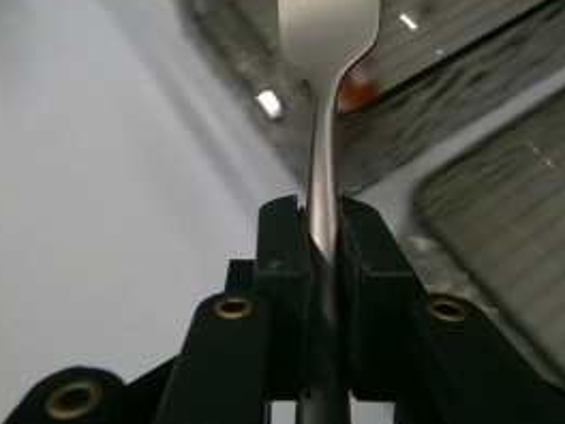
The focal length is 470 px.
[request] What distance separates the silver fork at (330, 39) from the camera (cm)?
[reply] The distance from the camera to the silver fork at (330, 39) is 12.7 cm.
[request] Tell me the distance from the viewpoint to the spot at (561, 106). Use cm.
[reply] The distance between the lens and the spot at (561, 106) is 24.3 cm.
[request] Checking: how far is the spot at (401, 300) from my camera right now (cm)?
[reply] The spot at (401, 300) lies at roughly 7.4 cm from the camera.
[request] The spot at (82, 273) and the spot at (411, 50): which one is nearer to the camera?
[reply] The nearer to the camera, of the spot at (82, 273) and the spot at (411, 50), is the spot at (82, 273).
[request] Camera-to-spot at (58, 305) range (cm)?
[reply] The camera sees the spot at (58, 305) at a depth of 20.9 cm.
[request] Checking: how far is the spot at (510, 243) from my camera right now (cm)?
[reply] In this image, the depth of the spot at (510, 243) is roughly 21.4 cm.
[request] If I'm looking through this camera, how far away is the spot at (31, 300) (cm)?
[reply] Measured from the camera, the spot at (31, 300) is 21.1 cm away.
